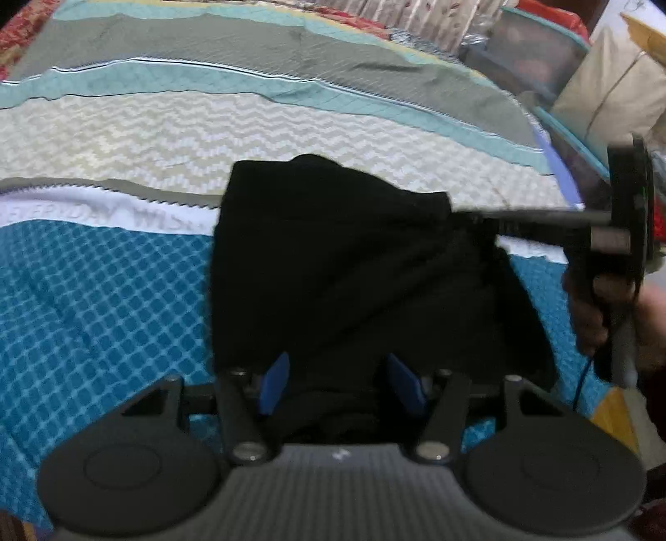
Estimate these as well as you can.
1. Under 42 centimetres from the camera, the surface at column 418, row 227? Reply YES or NO.
YES
2. How far off is the bed seen at column 104, row 300 from the surface at column 462, row 250? Round it. Answer in a sentence.
Between the surface at column 462, row 250 and the bed seen at column 104, row 300, the distance is 26 centimetres.
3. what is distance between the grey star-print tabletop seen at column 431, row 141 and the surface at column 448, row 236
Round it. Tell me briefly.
I can't see the grey star-print tabletop here.
4. Guess how far the surface at column 523, row 117 is from the lens. Round it. Answer in a sentence.
The estimated depth of the surface at column 523, row 117 from the camera is 72 centimetres.
